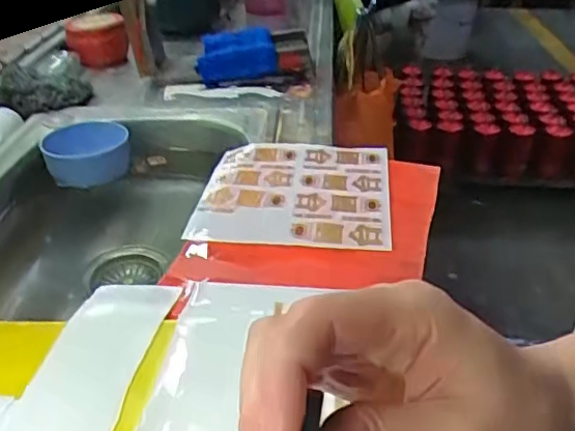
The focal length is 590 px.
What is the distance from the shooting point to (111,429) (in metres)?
0.379

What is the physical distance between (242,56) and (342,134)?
0.320 meters

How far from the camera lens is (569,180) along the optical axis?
6.793 feet

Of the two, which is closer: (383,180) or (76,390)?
(76,390)

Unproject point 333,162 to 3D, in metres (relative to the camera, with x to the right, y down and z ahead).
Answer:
(0.053, -0.062, 0.677)

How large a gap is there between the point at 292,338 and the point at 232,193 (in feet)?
1.526

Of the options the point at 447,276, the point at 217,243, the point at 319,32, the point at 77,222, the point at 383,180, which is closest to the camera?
the point at 217,243

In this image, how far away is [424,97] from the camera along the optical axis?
2.243 meters

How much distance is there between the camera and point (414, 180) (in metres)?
0.643

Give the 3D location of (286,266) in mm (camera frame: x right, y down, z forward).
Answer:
(-1, 45, 516)

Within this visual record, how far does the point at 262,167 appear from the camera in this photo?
2.200ft

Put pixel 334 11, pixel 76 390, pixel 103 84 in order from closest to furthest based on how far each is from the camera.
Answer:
1. pixel 76 390
2. pixel 103 84
3. pixel 334 11

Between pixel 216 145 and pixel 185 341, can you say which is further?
pixel 216 145

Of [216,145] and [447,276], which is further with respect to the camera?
[447,276]

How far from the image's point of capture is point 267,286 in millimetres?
489

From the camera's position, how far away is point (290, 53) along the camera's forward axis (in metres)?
0.938

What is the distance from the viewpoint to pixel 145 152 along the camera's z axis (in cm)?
89.3

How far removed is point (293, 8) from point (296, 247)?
0.884 meters

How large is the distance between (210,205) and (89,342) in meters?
0.206

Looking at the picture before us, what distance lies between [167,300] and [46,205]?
35.2 cm

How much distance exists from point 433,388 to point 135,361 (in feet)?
0.940

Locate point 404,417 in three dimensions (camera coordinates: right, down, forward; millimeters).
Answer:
(39, 67, 194)

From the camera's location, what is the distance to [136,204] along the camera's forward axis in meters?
0.814
